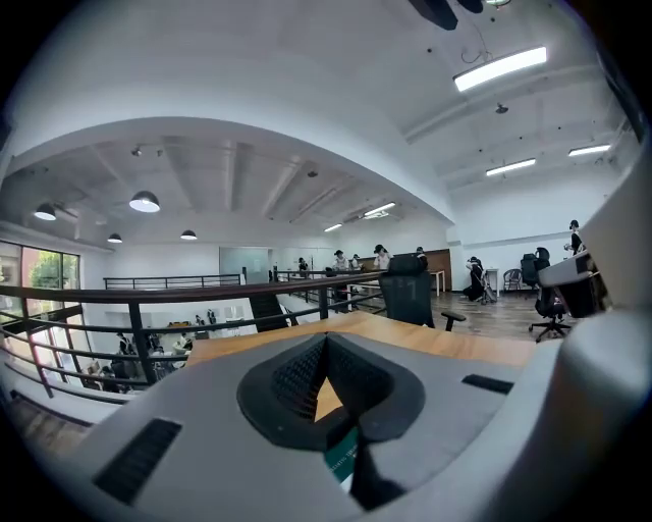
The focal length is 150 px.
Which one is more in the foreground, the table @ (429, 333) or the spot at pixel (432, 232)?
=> The table @ (429, 333) is closest.
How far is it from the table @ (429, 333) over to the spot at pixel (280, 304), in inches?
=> roughly 215.3 in
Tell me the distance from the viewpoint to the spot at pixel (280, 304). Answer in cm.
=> About 546.3 cm.
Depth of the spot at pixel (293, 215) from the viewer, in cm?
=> Looks like 580.6 cm.
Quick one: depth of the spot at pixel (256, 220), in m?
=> Its depth is about 5.685 m.
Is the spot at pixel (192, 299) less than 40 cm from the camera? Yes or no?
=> No
